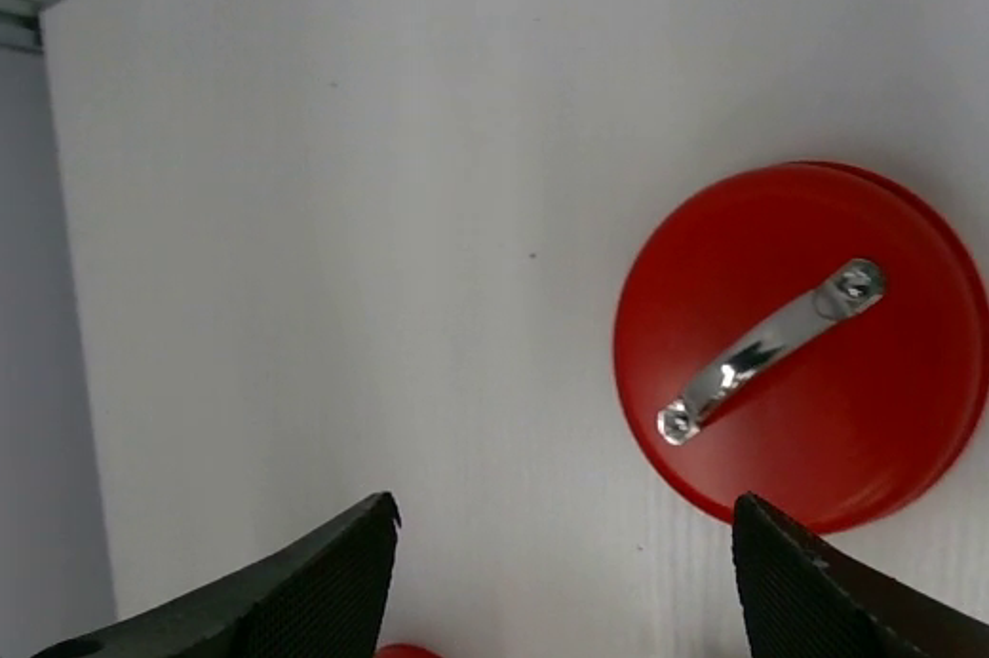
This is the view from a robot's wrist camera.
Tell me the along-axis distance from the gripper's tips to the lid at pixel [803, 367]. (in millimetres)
Looks like 54 millimetres.

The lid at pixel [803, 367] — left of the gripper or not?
no

